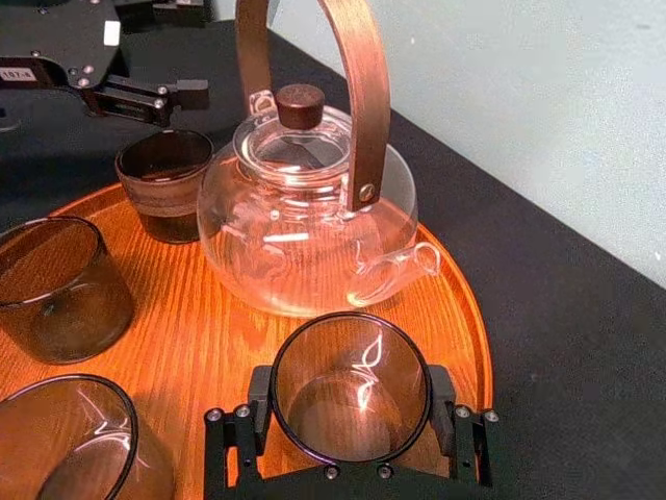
(1) Is the surface at (x=333, y=290) less than 20 inches from the camera? Return JSON.
Solution: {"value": true}
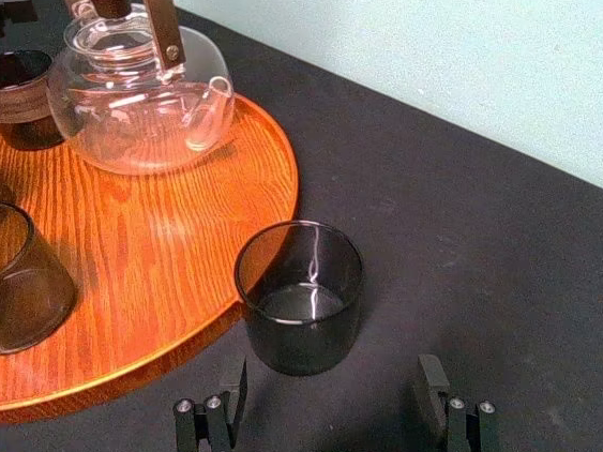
(2) Is the tray at (x=186, y=245) less than 6 inches from the camera? Return JSON.
Solution: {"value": false}
